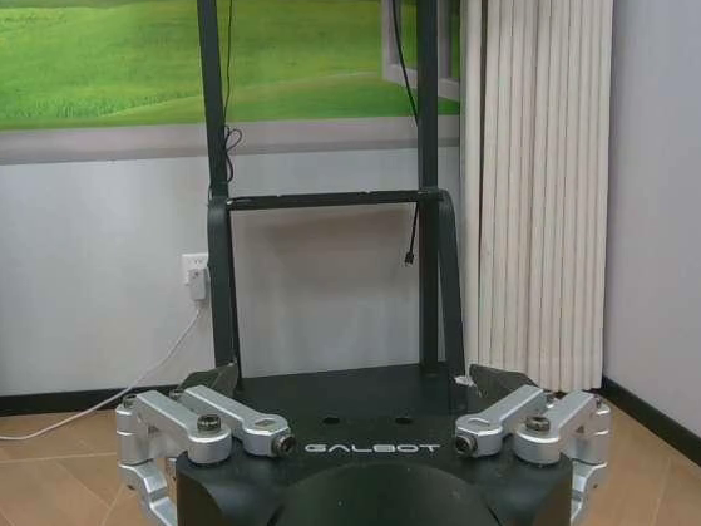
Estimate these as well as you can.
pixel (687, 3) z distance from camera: 1.03 meters.
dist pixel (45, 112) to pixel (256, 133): 0.53 meters.
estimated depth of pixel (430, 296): 1.30 meters.
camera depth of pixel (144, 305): 1.32 meters.
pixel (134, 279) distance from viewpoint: 1.31 meters.
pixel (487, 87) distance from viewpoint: 1.18 meters.
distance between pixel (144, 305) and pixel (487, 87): 1.05 meters.
